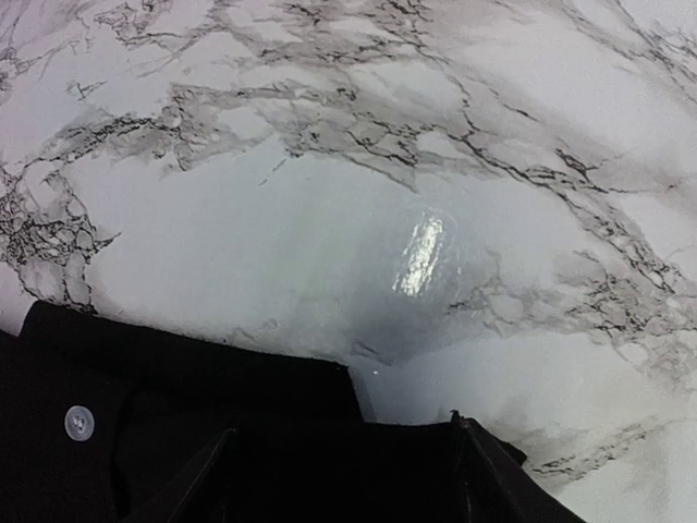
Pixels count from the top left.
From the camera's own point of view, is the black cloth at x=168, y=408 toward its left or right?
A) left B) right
A) left
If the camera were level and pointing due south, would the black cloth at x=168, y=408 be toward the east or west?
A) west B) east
B) east
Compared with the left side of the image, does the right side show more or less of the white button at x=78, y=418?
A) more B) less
B) less
